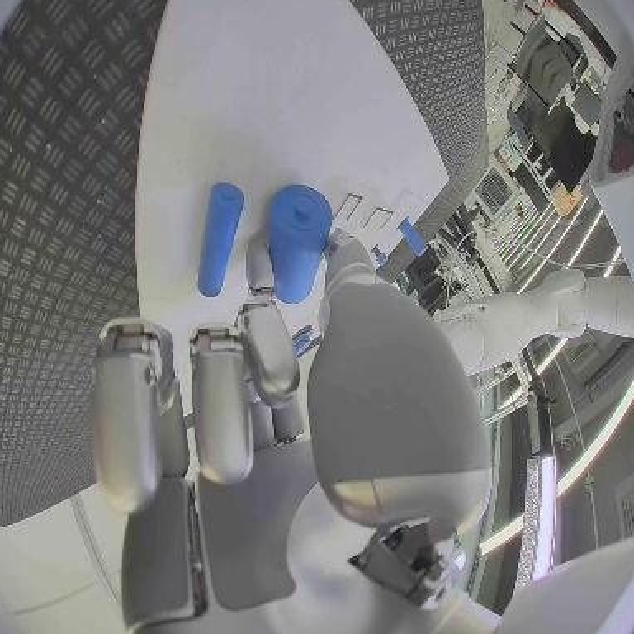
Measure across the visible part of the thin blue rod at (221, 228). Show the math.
Physical size ≈ 4.7 cm
Edge pixels: (210, 295), (229, 184)
Size in the image = sqrt((229 - 210)^2 + (295 - 184)^2) = 113 px
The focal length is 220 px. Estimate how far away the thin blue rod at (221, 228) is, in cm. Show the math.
Depth = focal length * physical size / size in the image = 220 * 4.7 / 113 = 9.2 cm
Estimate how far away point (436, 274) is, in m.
1.499
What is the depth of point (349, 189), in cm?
13.4
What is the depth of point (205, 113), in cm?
6.1
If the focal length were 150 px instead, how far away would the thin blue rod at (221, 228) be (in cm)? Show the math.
Depth = focal length * physical size / size in the image = 150 * 4.7 / 113 = 6.2 cm
